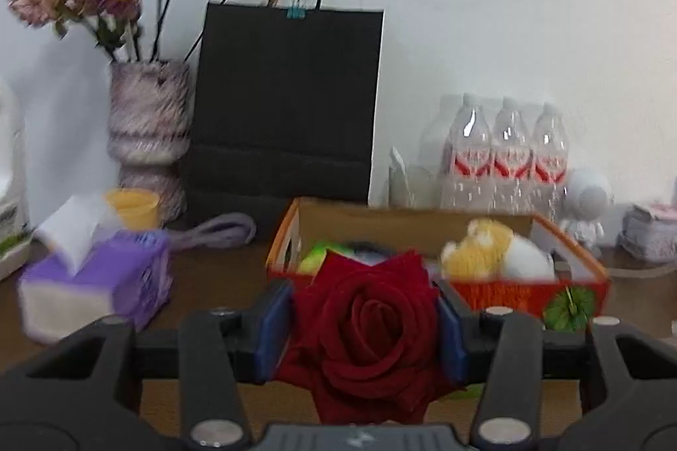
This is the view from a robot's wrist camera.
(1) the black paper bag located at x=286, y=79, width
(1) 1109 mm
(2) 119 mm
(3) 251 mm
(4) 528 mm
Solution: 3
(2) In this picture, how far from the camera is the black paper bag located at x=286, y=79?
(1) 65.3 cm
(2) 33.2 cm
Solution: 1
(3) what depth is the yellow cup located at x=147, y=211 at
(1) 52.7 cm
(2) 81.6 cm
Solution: 1
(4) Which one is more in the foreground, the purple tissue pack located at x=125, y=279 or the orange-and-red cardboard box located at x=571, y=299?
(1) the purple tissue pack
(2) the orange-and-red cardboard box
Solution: 1
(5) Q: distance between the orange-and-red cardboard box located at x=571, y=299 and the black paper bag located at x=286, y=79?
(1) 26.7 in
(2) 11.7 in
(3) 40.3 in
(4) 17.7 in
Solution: 4
